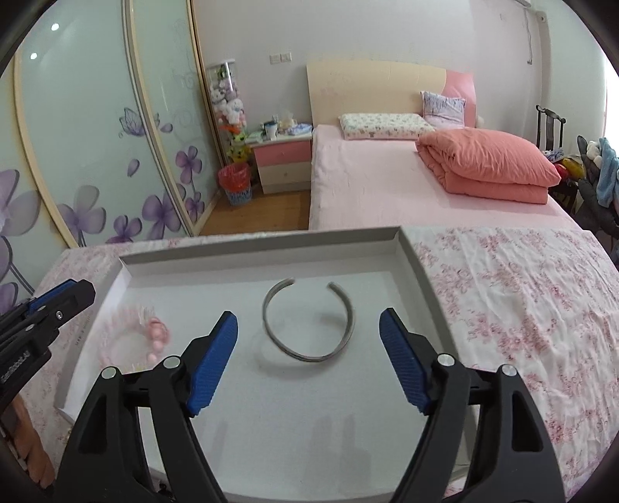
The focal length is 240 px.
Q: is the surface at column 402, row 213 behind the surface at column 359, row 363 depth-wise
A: Yes.
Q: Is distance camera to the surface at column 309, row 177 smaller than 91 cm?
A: No.
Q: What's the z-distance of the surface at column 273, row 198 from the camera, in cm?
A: Approx. 186.1 cm.
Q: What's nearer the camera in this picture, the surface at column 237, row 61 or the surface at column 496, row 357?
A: The surface at column 496, row 357.
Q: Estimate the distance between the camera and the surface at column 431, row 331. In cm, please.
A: Approx. 14.8 cm.
